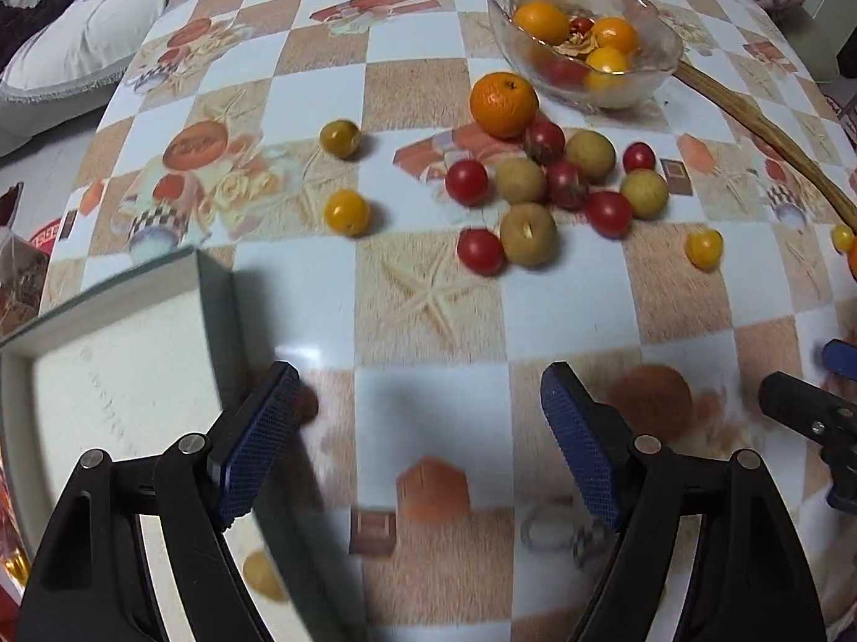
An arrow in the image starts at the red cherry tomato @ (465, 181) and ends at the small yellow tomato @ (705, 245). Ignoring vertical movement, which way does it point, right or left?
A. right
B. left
A. right
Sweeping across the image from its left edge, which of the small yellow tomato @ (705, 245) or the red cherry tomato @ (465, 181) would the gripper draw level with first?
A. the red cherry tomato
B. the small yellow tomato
A. the red cherry tomato
